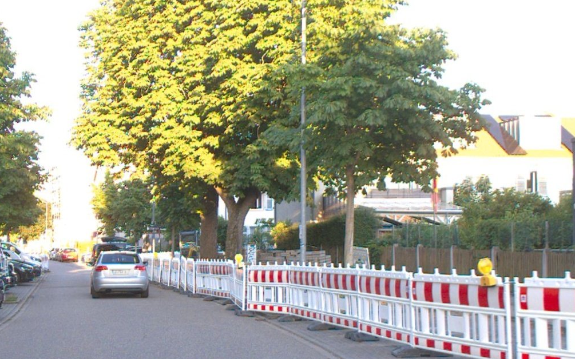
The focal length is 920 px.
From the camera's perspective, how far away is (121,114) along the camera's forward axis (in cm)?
3673

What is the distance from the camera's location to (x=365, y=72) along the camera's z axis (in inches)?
790

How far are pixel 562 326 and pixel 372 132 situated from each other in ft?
25.5

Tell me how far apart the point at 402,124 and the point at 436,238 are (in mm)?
10129

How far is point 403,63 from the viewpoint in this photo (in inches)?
808

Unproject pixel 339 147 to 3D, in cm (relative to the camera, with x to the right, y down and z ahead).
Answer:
(113, -67, 2042)

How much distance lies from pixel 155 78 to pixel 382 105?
2108 cm

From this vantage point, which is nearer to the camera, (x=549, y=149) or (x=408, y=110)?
(x=408, y=110)

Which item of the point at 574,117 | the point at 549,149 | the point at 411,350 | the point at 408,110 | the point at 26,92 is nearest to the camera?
the point at 411,350

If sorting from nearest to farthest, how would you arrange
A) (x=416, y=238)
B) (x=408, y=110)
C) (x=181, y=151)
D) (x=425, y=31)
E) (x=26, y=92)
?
(x=408, y=110) → (x=425, y=31) → (x=26, y=92) → (x=416, y=238) → (x=181, y=151)

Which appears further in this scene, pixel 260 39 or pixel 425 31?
pixel 260 39

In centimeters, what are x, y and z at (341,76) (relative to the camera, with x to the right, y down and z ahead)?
(110, -203, 1937)

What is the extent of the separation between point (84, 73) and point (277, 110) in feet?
35.6

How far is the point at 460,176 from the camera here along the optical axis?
5292 cm

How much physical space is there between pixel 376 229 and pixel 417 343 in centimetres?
2429

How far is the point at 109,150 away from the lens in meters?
35.7

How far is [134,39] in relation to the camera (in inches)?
1383

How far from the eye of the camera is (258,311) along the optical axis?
68.4 feet

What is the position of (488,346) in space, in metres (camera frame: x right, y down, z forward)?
(2.42, 1.94, 11.36)

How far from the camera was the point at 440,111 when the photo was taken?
69.5ft

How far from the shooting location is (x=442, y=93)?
19044 mm

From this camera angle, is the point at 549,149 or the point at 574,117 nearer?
the point at 549,149

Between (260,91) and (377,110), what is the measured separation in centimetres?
1264
